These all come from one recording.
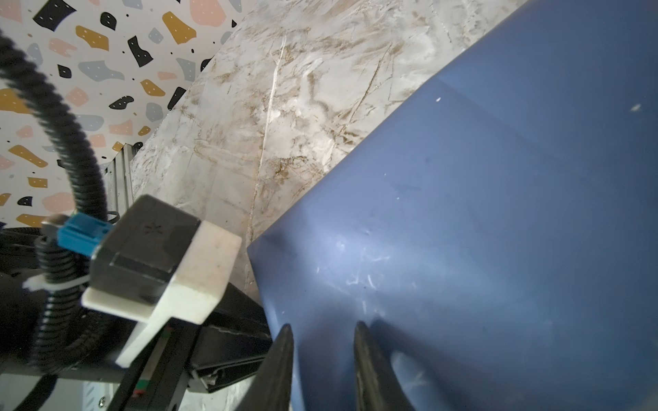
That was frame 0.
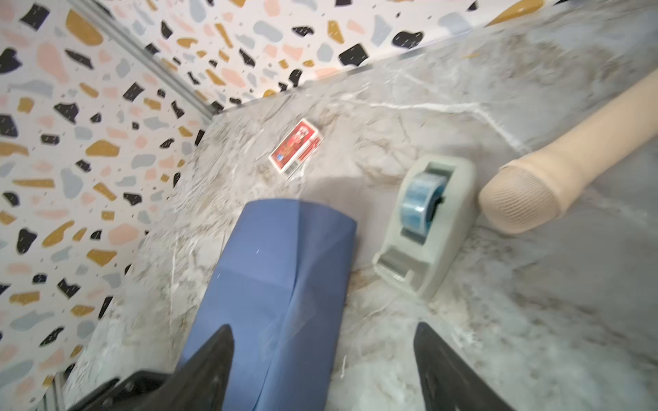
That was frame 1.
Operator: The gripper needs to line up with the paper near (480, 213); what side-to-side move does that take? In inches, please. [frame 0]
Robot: 2.4 inches right
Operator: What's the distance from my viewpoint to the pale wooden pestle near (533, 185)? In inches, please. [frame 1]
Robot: Around 6.2 inches
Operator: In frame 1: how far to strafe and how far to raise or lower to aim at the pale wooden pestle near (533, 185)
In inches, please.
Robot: 5.7 inches right, 1.1 inches up
